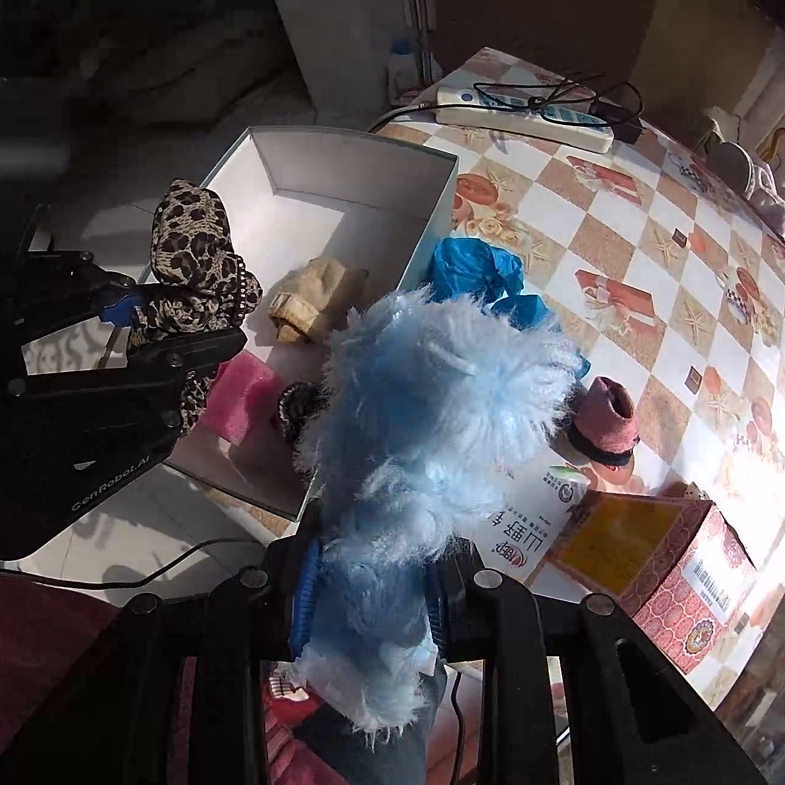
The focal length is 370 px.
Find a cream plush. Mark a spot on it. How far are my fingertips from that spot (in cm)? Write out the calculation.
Where the fingertips would meet: pixel (376, 514), depth ≈ 12.9 cm
Cream plush: pixel (316, 296), depth ≈ 27.8 cm
Forward = object depth - fingertip depth = 27.8 - 12.9 = 14.9 cm
Right of the fingertips ≈ -4.6 cm
Down from the fingertips ≈ -12.6 cm
Total distance = sqrt(forward^2 + right^2 + down^2) = sqrt(14.9^2 + (-4.6)^2 + (-12.6)^2) = 20.0 cm
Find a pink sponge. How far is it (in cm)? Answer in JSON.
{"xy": [243, 393], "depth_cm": 29.1}
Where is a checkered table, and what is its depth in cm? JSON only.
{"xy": [672, 254], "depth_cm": 29.2}
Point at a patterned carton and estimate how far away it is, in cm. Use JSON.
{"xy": [672, 568], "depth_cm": 12.8}
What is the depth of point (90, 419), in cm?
9.3
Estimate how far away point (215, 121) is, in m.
1.14
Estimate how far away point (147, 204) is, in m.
1.11
